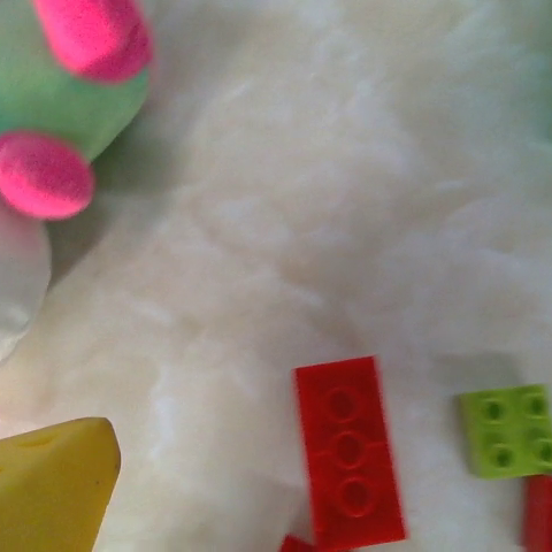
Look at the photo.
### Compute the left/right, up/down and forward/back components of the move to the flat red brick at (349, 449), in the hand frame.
Roughly 0.3 cm right, 5.6 cm down and 5.2 cm forward.

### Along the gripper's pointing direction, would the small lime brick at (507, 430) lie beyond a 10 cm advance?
No

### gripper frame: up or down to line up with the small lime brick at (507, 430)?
For pointing at the small lime brick at (507, 430), the required vertical shift in the gripper frame is down.

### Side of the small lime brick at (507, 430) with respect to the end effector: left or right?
Going by the photo, right.

